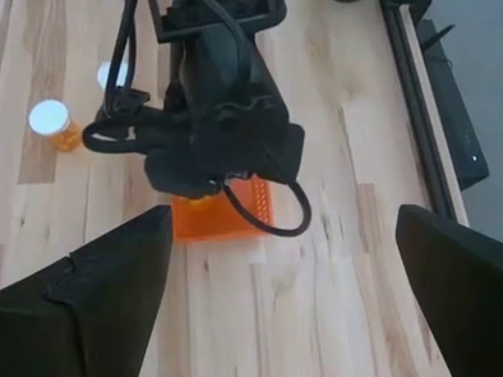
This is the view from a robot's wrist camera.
**Picture-wise, does getting the white cap at (50, 113) to the orange basket at (207, 219) require moving it down or up?**
Down

**From this view, does the white cap at (50, 113) appear narrower than 3.1cm? Answer yes or no.**
No

**Getting the orange basket at (207, 219) to the white cap at (50, 113) means moving it which way on screen, right or left?**
Left

